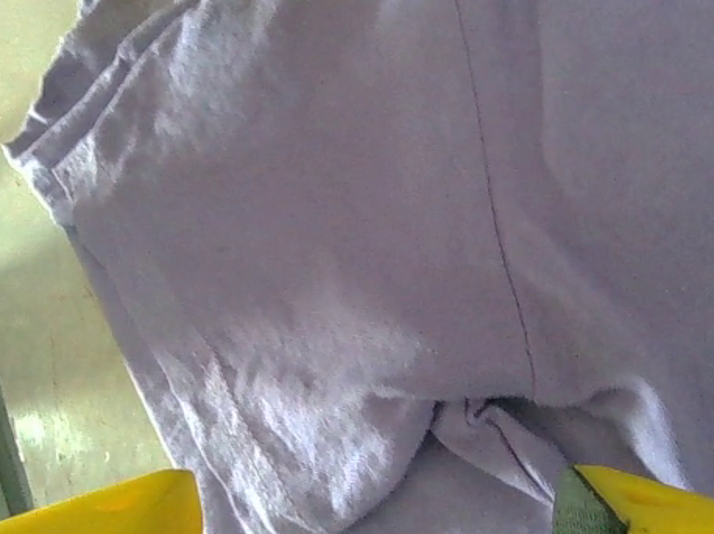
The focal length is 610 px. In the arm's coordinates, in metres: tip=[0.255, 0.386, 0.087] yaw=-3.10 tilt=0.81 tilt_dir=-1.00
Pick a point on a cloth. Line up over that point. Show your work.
Cloth: at (498, 178)
Going straight down, the gripper lands at: (507, 463)
Error right in the picture: about 0.004 m
Error up in the picture: about 0.072 m
Picture right, in the arm's axes = (cos(yaw), sin(yaw)) = (cos(-3.10), sin(-3.10)) = (-0.999, -0.042)
Picture up, in the arm's axes = (-sin(yaw), cos(yaw)) = (0.042, -0.999)
Move = error right * picture right + error up * picture up = 0.004 * (-0.999, -0.042) + 0.072 * (0.042, -0.999) = (-0.001, -0.072) m
Goal = tip + move = (0.255, 0.386) + (-0.001, -0.072) = (0.254, 0.314) m
Distance to move = sqrt((-0.001)^2 + (-0.072)^2) = 0.072 m
Lined up before moving (within 0.02 m)? 0.072 >= 0.02, so no
